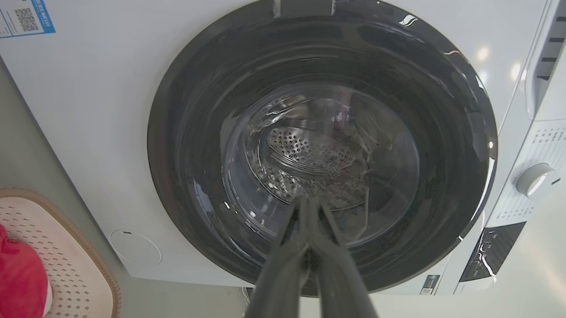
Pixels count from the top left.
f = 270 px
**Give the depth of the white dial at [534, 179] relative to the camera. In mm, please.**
Estimated at 349 mm.

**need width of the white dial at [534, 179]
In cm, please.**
Probably around 4.8 cm.

